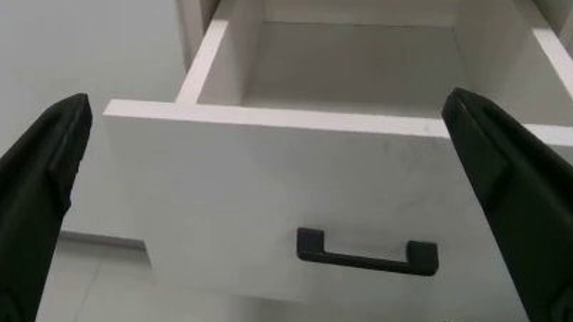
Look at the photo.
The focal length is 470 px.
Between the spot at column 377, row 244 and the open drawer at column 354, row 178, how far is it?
Approximately 69 millimetres
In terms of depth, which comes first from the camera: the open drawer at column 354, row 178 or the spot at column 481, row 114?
The spot at column 481, row 114
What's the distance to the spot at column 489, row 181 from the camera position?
Approximately 113 millimetres
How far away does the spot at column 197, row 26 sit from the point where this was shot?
Approximately 445 millimetres
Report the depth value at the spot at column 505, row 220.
Approximately 110 millimetres
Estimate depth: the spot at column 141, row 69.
Approximately 482 millimetres
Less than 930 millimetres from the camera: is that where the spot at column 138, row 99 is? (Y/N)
Y
